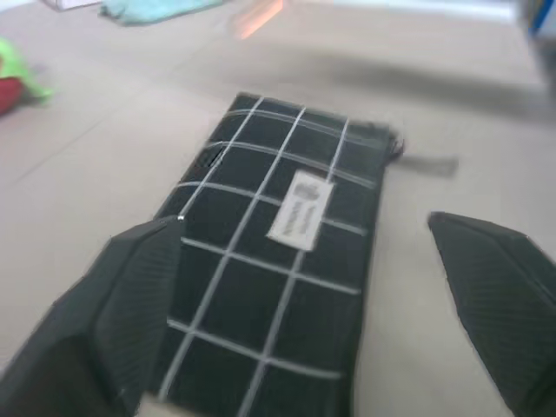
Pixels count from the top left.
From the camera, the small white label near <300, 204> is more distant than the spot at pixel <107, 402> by 137 millimetres.
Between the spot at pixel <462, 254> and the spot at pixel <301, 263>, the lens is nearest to the spot at pixel <462, 254>.
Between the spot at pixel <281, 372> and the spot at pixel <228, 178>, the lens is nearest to the spot at pixel <281, 372>.
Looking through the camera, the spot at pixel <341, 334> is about 154 millimetres away.
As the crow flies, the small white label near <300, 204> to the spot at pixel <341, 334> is 75 millimetres.
